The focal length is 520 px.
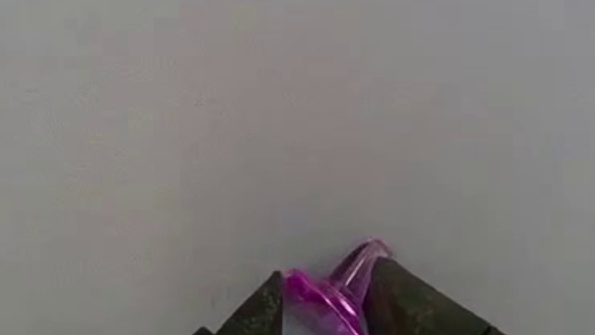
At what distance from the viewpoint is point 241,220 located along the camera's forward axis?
0.099 meters

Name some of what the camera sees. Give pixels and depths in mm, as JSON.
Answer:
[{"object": "tiny pink trinket", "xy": [335, 295], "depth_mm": 92}]

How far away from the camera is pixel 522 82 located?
4.21 inches

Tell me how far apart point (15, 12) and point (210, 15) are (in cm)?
3.9

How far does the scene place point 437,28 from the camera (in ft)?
0.352

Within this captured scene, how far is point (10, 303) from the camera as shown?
93mm

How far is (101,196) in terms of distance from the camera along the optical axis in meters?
0.098

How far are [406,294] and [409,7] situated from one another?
5.7cm

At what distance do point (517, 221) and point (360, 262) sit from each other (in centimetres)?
3.2

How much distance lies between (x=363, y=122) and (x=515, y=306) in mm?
46

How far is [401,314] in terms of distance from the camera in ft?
0.260

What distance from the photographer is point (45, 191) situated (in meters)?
0.097

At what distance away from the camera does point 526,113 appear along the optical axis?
0.348ft

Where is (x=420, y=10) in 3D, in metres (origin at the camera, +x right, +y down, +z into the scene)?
(0.024, -0.031, 0.108)

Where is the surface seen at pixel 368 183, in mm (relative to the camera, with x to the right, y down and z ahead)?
(13, 3, 102)
